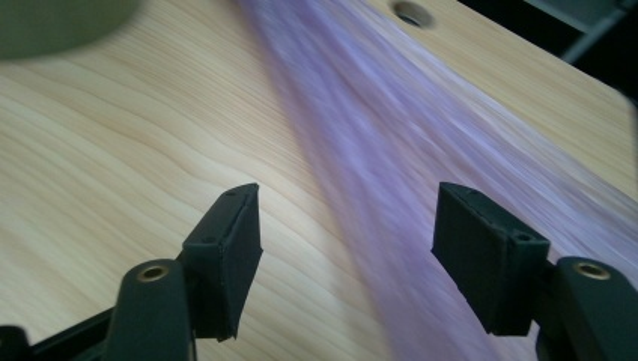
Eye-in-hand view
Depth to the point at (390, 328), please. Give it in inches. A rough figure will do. 6 in
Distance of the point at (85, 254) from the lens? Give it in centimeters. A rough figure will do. 14 cm
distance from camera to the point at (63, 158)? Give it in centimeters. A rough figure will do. 16 cm
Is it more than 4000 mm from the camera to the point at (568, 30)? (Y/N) N
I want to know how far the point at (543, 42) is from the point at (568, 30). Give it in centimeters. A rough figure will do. 12 cm
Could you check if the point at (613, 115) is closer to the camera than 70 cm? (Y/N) Y
